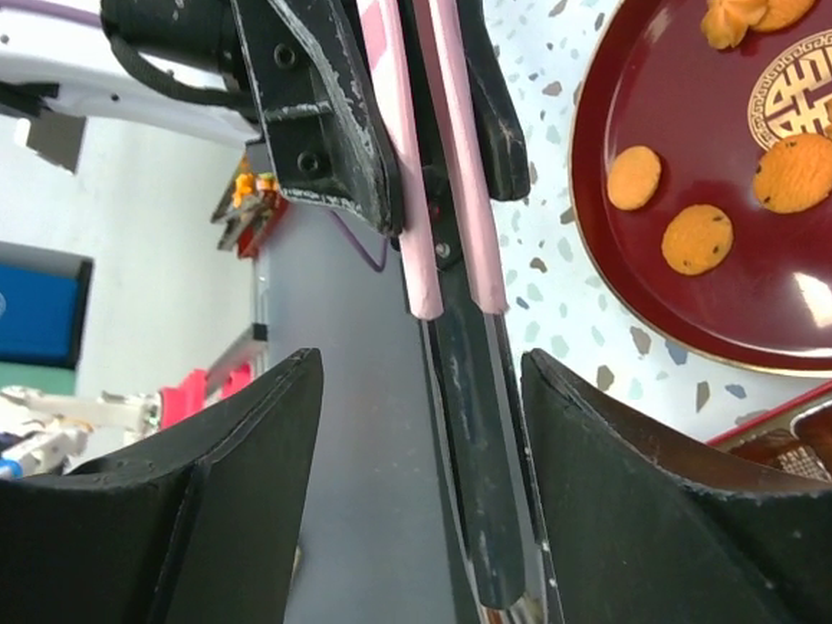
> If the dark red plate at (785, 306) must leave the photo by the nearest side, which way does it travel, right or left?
right
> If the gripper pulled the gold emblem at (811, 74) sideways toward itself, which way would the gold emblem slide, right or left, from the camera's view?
left
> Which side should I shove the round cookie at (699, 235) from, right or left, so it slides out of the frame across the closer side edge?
left
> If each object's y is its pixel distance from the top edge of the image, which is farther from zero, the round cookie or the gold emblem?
the round cookie
